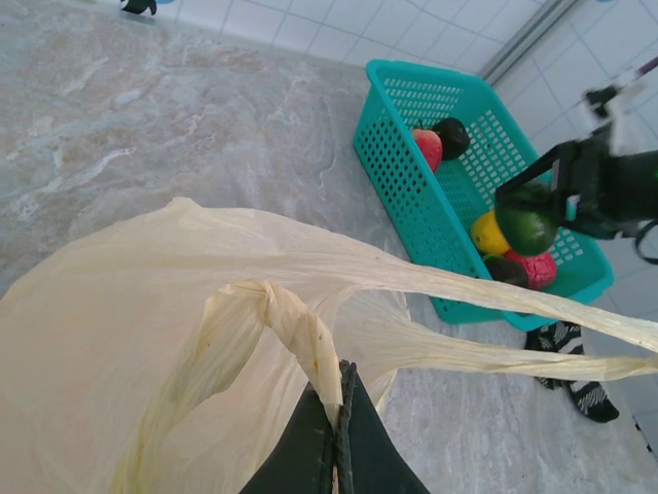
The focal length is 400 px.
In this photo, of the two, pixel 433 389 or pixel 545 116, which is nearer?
pixel 433 389

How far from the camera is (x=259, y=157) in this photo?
0.464m

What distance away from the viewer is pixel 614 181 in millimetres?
321

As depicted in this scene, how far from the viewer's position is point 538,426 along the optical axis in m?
0.472

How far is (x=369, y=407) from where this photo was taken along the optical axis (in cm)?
7.2

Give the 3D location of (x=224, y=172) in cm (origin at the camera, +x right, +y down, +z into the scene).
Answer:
(-11.0, -8.2, 43.0)

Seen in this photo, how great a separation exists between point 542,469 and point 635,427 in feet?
0.762

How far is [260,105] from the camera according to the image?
50.7cm

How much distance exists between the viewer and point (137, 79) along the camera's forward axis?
43.4 cm

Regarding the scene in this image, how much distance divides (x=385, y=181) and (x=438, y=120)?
0.633ft

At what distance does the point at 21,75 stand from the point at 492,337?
58.1cm

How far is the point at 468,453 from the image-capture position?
40.8 cm

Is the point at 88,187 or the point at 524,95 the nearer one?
the point at 88,187

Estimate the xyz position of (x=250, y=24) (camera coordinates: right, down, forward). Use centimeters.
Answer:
(-11.1, -32.1, 57.1)

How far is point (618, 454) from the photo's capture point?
0.516 metres

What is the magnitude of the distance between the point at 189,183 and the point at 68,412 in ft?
0.767

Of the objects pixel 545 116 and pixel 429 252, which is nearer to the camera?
pixel 429 252
